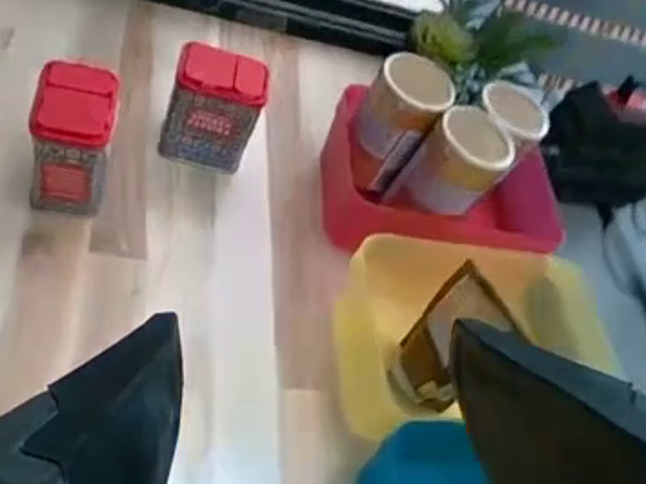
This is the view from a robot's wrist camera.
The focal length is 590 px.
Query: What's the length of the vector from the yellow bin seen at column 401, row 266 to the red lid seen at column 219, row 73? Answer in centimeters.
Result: 19.5 cm.
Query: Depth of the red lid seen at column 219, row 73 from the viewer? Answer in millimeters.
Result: 428 mm.
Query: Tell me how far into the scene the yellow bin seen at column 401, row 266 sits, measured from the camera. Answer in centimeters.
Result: 44.2 cm.
